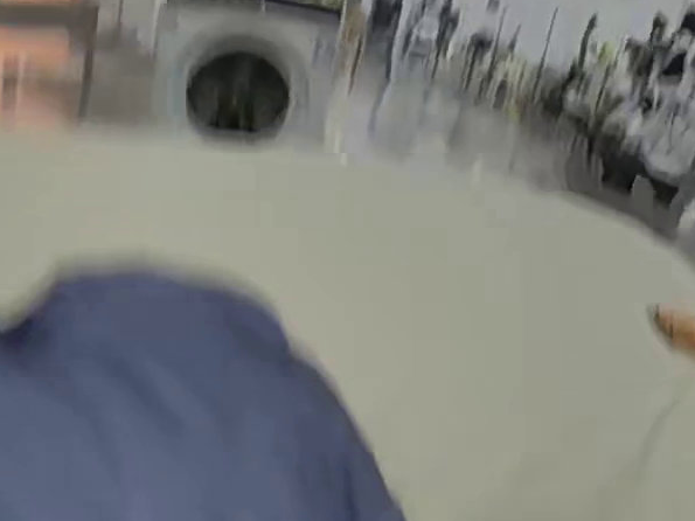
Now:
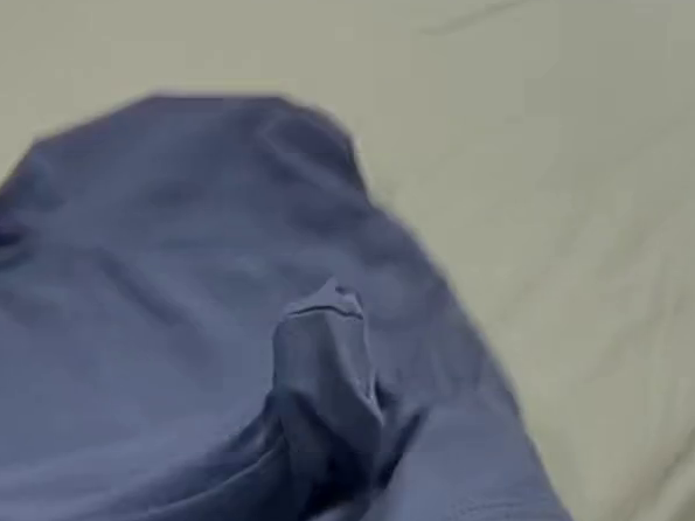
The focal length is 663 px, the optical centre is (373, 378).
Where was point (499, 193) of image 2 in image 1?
[369, 359]
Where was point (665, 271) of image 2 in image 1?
[484, 413]
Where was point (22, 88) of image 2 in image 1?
[2, 240]
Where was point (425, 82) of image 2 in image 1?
[317, 275]
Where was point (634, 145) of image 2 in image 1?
[470, 327]
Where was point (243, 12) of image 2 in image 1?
[175, 202]
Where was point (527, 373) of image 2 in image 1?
[386, 471]
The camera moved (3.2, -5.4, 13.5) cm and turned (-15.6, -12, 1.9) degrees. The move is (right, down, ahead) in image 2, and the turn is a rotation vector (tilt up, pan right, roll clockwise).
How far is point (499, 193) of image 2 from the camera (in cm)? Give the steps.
Same point in image 1: (369, 359)
Lens distortion: too large to triangulate
Estimated depth ≈ 35.9 cm
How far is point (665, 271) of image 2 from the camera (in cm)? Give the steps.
Same point in image 1: (484, 413)
Lens distortion: too large to triangulate
Estimated depth ≈ 32.2 cm
